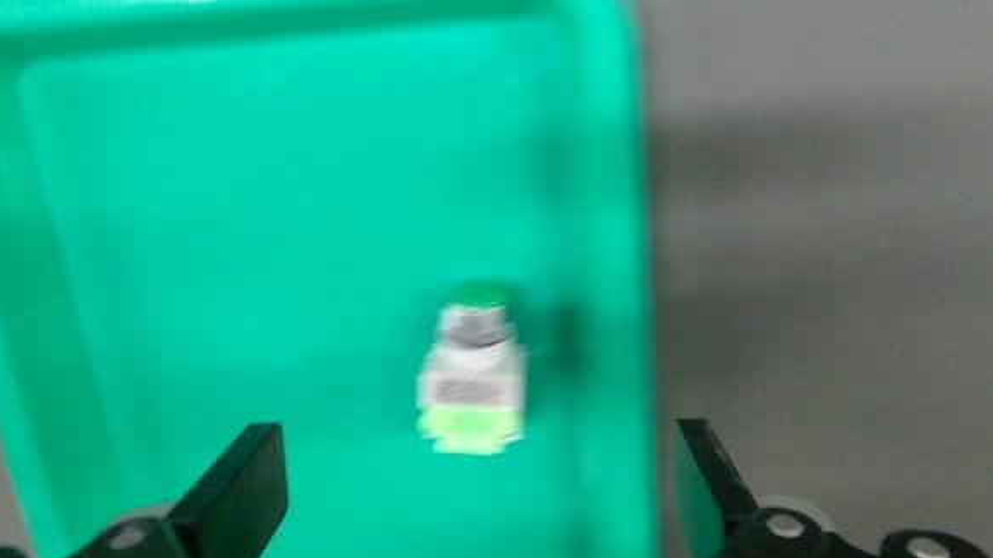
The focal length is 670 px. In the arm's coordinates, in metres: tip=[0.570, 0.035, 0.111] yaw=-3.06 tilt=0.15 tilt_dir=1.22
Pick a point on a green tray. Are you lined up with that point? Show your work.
Green tray: pixel (229, 189)
Going straight down, the gripper lands at: (516, 301)
Gap right in the picture ≈ -0.116 m
Gap up in the picture ≈ 0.049 m
Picture right, in the arm's axes = (cos(yaw), sin(yaw)) = (cos(-3.06), sin(-3.06)) = (-0.997, -0.082)
Picture up, in the arm's axes = (-sin(yaw), cos(yaw)) = (0.082, -0.997)
Move = gap right × picture right + gap up × picture up = -0.116 × (-0.997, -0.082) + 0.049 × (0.082, -0.997) = (0.120, -0.039) m
New position = tip + move = (0.570, 0.035) + (0.120, -0.039) = (0.690, -0.004) m
Distance to move = √(0.120² + (-0.039)²) = 0.126 m
Lined up (within 0.02 m)? 0.126 ≥ 0.02, so no
